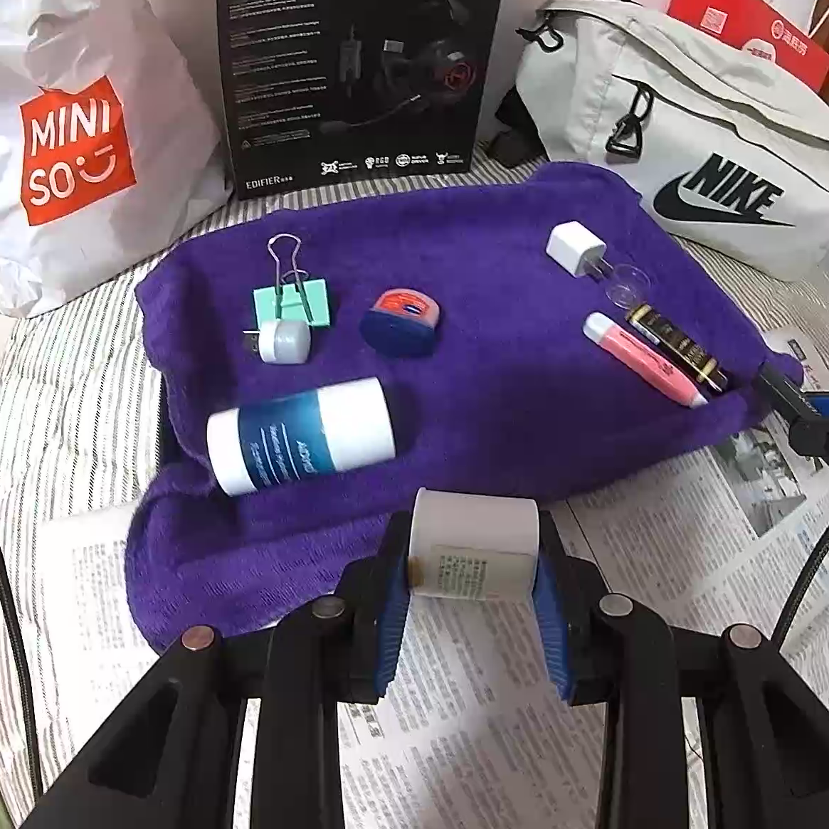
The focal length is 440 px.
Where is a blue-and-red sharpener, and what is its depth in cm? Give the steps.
Position in the image: (402, 321)
Edge pixels: (369, 309), (436, 338)
Span in pixels = √((436 − 369)² + (338 − 309)²) = 73 px
True span ≈ 3.7 cm
Depth = focal length × true span ÷ span in pixels = 440 × 3.7 ÷ 73 = 22.3 cm
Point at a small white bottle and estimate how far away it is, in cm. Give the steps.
Position in the image: (474, 545)
Edge pixels: (409, 542), (538, 554)
Span in pixels = √((538 − 409)² + (554 − 542)²) = 130 px
True span ≈ 3.1 cm
Depth = focal length × true span ÷ span in pixels = 440 × 3.1 ÷ 130 = 10.5 cm
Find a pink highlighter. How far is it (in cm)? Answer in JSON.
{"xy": [644, 360], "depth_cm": 23.5}
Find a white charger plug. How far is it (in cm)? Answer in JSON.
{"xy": [576, 247], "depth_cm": 26.6}
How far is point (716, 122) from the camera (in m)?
0.26
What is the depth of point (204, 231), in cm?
27.8
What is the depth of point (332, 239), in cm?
25.3
